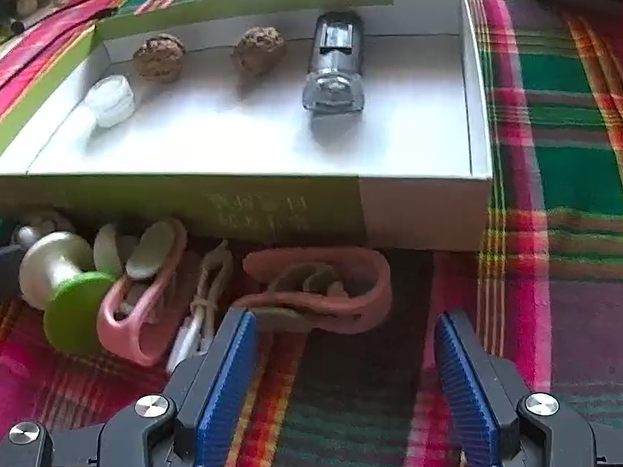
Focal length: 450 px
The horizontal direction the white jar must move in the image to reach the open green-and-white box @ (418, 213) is right.
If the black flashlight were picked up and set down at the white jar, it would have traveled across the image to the left.
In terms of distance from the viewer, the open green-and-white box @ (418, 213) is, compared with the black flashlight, closer.
